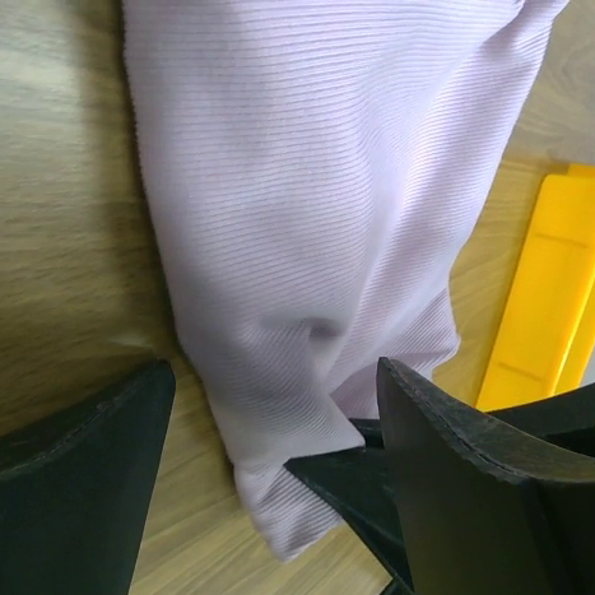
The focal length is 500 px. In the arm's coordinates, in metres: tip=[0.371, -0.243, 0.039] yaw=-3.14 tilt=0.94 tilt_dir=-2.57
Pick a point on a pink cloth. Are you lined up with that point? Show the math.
Pink cloth: at (322, 139)
Where the gripper would land if it went straight down: (271, 367)
Offset right in the image ≈ 0.009 m
Offset up in the image ≈ 0.065 m
Image right, in the arm's axes = (cos(yaw), sin(yaw)) = (cos(-3.14), sin(-3.14)) = (-1.000, -0.002)
Image up, in the arm's axes = (-sin(yaw), cos(yaw)) = (0.002, -1.000)
Move = offset right × image right + offset up × image up = 0.009 × (-1.000, -0.002) + 0.065 × (0.002, -1.000) = (-0.009, -0.065) m
New position = tip + move = (0.371, -0.243) + (-0.009, -0.065) = (0.362, -0.308) m
Length of the move = √((-0.009)² + (-0.065)²) = 0.066 m
Lined up (within 0.02 m)? 0.066 ≥ 0.02, so no
